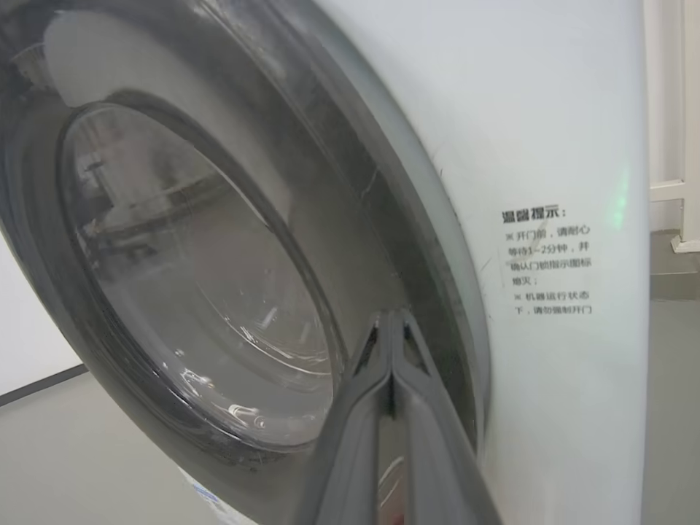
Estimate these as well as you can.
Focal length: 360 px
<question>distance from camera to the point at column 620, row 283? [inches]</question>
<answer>Around 5.1 inches</answer>
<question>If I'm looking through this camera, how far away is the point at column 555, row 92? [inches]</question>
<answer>Around 4.5 inches</answer>
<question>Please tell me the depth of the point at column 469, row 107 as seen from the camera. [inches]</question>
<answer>Around 5.2 inches</answer>
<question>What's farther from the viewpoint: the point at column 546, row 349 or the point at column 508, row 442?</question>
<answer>The point at column 508, row 442</answer>
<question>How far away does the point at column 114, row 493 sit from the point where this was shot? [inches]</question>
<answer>Around 32.8 inches</answer>
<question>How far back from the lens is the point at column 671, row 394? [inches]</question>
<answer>Around 22.2 inches</answer>
